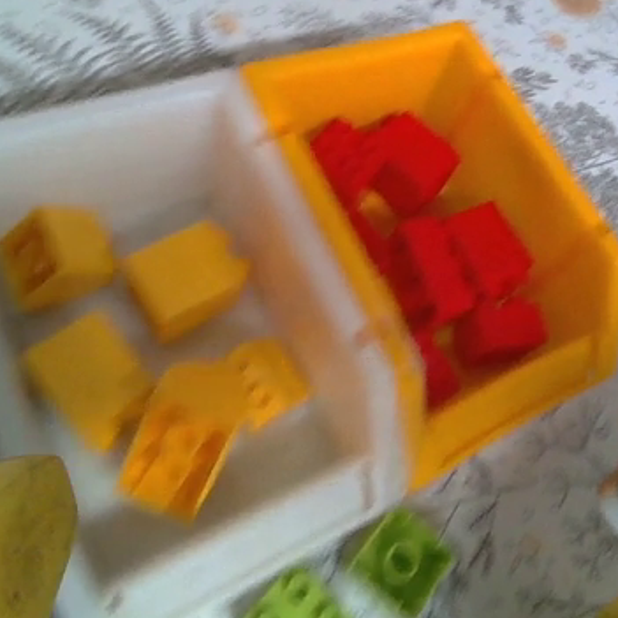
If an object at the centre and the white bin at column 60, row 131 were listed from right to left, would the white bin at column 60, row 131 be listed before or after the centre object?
after
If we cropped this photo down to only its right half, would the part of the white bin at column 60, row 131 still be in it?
no
